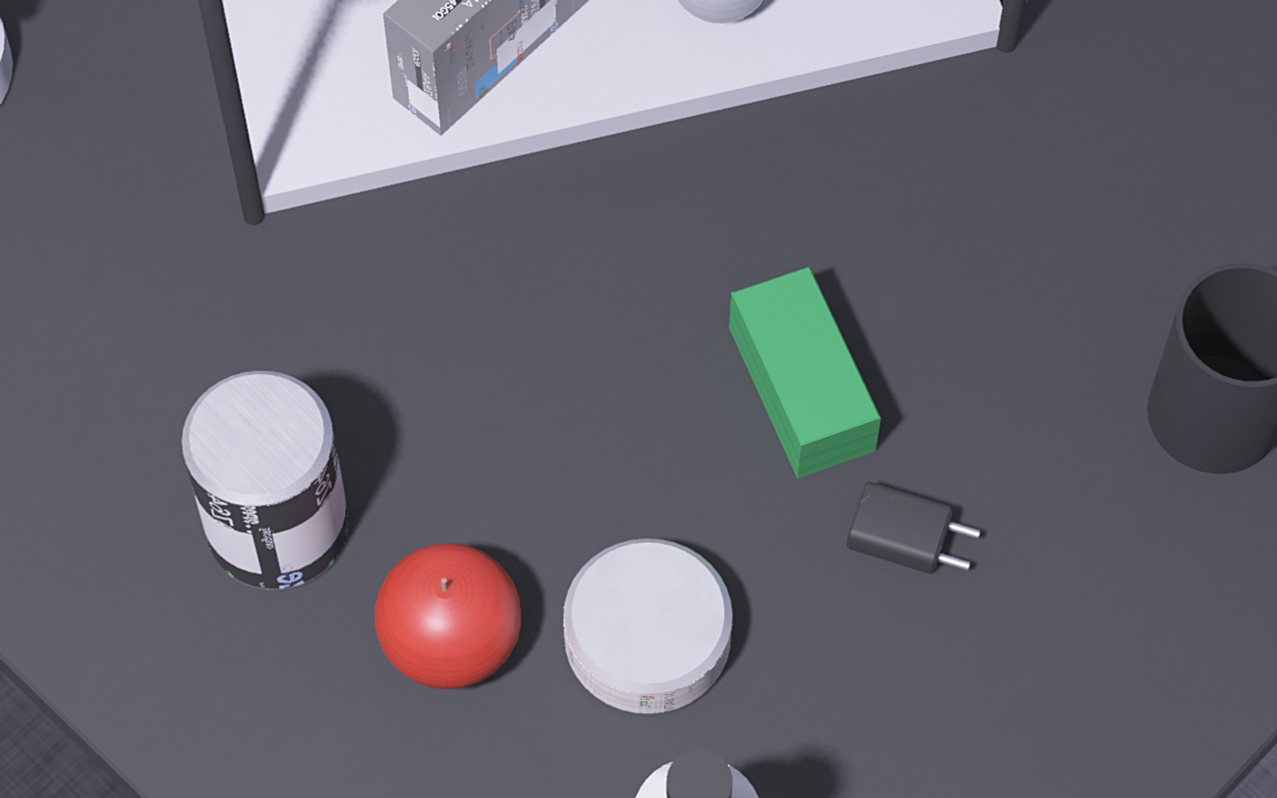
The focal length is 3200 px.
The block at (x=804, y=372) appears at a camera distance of 1.7 m.
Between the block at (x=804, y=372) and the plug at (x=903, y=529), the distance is 0.1 m.
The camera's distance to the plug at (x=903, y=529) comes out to 1.6 m.
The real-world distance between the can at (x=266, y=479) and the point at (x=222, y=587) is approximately 0.1 m.
